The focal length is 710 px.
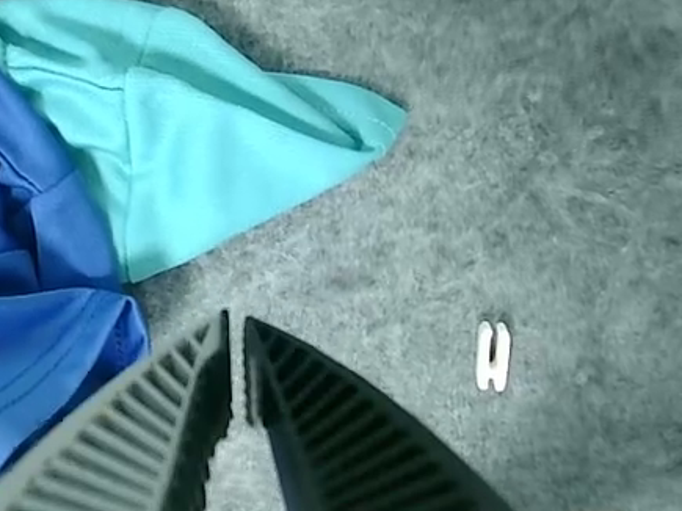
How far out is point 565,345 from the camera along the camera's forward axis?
24.6 centimetres

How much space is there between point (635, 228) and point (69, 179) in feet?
0.592

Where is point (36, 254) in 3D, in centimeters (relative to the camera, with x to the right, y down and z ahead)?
(-9.8, 0.0, 22.1)

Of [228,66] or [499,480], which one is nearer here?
[228,66]

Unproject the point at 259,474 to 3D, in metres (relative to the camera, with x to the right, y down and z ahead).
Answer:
(-0.030, 0.080, 0.261)

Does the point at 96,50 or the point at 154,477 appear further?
the point at 96,50

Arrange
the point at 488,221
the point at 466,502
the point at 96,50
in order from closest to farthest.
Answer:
the point at 466,502 → the point at 96,50 → the point at 488,221

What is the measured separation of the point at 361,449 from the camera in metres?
0.094

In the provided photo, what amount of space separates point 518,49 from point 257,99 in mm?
83

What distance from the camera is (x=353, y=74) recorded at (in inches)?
8.94

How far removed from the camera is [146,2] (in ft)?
0.730

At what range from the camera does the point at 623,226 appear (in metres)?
0.237

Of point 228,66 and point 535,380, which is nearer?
point 228,66

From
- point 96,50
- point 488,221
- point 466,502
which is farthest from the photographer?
point 488,221

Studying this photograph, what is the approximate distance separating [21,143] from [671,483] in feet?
0.796

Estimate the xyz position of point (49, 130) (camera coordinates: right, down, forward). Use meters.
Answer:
(-0.090, -0.038, 0.211)

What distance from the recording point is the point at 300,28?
224mm

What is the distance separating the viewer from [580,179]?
0.233 m

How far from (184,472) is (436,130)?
0.536 feet

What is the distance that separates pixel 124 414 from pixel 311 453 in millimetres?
27

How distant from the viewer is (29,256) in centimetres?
21.9

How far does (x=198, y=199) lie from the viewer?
0.732 ft

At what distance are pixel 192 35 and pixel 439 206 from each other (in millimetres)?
96
